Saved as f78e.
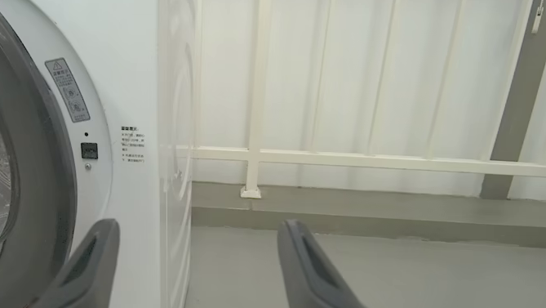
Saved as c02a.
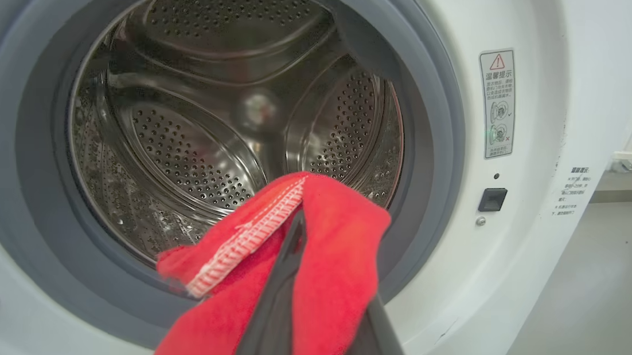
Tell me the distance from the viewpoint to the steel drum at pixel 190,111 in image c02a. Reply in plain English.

Around 1.7 feet.

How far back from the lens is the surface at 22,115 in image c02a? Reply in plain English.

The depth is 0.5 feet.

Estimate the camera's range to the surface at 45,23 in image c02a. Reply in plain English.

Looks like 0.5 feet.

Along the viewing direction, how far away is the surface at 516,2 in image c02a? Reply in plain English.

0.6 feet from the camera.

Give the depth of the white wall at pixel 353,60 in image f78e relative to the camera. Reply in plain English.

Looks like 5.1 feet.

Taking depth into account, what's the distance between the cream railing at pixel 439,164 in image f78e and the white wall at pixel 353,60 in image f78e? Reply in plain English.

1.6 feet

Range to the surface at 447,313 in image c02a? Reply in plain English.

Approximately 0.9 feet.

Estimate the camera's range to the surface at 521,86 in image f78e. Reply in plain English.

It's 5.4 feet away.

